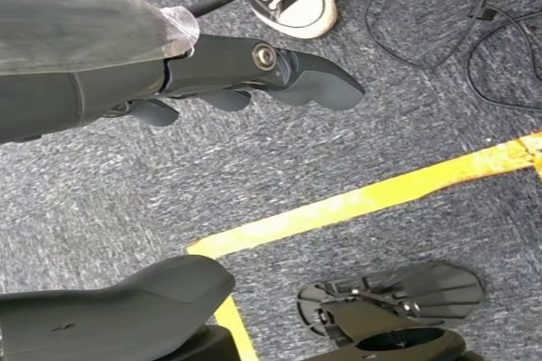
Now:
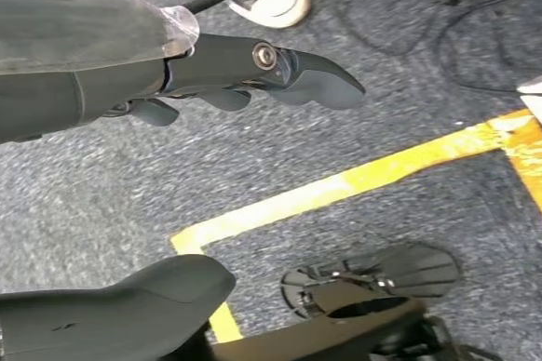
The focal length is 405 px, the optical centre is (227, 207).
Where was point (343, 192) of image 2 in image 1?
[364, 207]
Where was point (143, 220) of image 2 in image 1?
[159, 230]
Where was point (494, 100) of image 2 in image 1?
[525, 116]
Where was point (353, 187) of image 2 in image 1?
[375, 202]
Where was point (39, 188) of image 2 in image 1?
[56, 194]
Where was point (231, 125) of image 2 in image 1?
[252, 135]
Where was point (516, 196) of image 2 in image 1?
out of view
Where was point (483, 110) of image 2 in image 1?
[514, 127]
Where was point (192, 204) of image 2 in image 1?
[209, 214]
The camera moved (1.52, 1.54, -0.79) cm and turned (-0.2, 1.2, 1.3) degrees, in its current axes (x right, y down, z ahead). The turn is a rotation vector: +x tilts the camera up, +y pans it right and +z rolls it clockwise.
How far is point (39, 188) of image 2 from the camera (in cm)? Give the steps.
Same point in image 1: (56, 194)
Lens distortion: small
With the camera's turn undone = (56, 194) rotated by (0.2, -1.2, -1.3) degrees = (46, 196)
Parallax in y = 196 - 188 = 8 px, too small to triangulate
Depth by eye ≈ 77.0 cm
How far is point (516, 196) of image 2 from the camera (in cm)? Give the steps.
Same point in image 1: out of view, so can't triangulate
Depth by eye ≈ 49.8 cm
